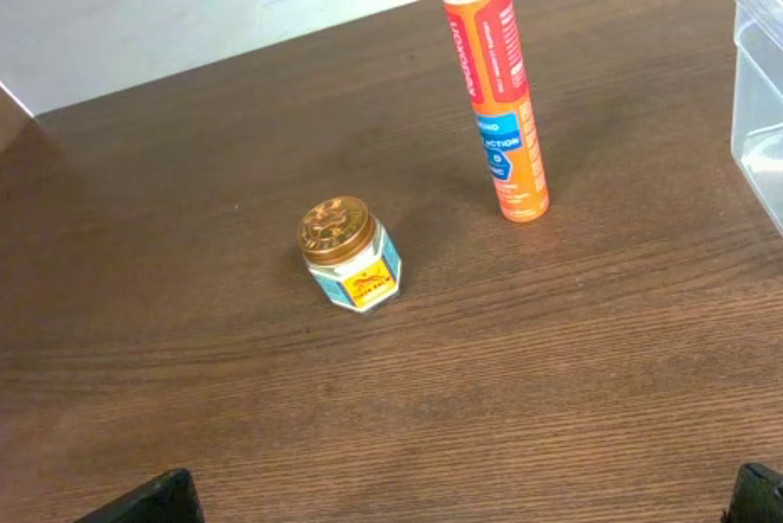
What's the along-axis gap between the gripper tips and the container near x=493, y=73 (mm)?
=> 189 millimetres
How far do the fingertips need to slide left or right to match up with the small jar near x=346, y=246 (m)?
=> left by 0.059 metres
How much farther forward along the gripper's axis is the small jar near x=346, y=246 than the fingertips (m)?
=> 0.176 metres
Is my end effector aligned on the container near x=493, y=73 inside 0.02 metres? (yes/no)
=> no
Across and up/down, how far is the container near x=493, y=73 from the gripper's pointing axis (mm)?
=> right by 10 millimetres and up by 58 millimetres
